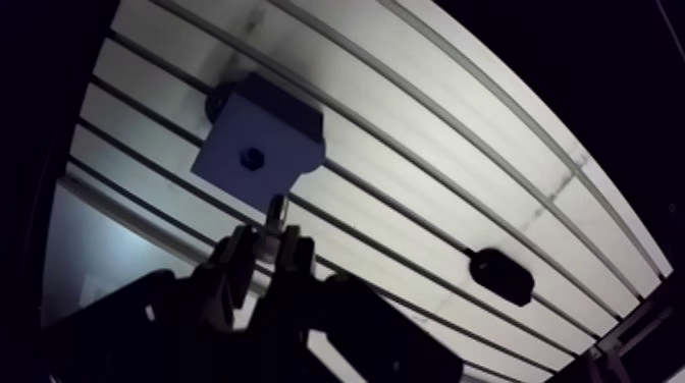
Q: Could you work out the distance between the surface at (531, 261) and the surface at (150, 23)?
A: 48 cm
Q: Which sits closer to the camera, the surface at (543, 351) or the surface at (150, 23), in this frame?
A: the surface at (150, 23)
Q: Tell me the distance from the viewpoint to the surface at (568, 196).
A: 38 cm
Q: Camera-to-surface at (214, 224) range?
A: 40 cm
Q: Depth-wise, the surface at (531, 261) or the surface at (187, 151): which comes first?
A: the surface at (187, 151)
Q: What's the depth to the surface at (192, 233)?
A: 41 cm
